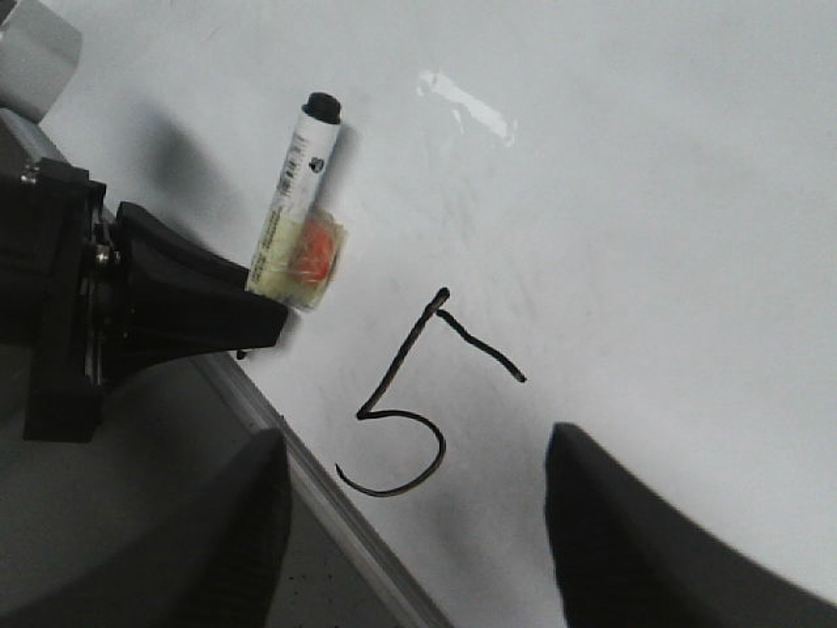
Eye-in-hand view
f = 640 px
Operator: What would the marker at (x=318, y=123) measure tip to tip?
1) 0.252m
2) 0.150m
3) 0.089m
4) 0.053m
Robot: 3
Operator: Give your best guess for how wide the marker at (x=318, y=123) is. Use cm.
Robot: 1.6cm
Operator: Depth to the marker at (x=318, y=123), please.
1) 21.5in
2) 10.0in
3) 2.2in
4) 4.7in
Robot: 2
